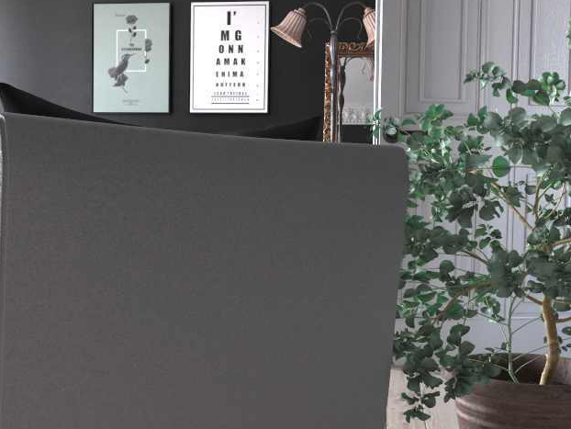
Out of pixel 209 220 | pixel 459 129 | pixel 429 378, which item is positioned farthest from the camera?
pixel 459 129

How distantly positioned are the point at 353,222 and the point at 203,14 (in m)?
6.93

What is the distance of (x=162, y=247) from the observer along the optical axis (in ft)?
3.36

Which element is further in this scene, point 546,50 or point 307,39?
point 307,39

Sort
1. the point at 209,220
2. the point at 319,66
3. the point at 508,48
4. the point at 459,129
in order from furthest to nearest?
the point at 319,66, the point at 508,48, the point at 459,129, the point at 209,220

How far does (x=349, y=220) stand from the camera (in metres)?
1.26

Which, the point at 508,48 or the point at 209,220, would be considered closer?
the point at 209,220

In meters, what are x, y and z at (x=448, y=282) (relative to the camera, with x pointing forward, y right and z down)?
(1.64, 0.33, 0.14)

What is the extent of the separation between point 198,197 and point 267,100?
6.83 metres

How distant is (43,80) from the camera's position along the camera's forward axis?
26.7ft

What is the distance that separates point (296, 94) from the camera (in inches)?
308

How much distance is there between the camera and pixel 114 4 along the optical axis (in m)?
7.97

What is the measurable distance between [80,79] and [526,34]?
5.52 metres

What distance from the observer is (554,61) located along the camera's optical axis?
3.55 m

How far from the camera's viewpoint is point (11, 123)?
91cm

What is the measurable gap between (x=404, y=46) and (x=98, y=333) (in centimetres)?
271

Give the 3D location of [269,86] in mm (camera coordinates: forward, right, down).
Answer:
(7806, -154, -1216)

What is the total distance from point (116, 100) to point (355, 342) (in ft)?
23.1

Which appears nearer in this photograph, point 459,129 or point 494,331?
point 459,129

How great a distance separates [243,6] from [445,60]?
466 centimetres

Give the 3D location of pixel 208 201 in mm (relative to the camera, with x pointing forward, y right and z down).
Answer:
(1071, -101, -17)

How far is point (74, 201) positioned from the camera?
947mm

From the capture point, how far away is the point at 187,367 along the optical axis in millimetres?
1067
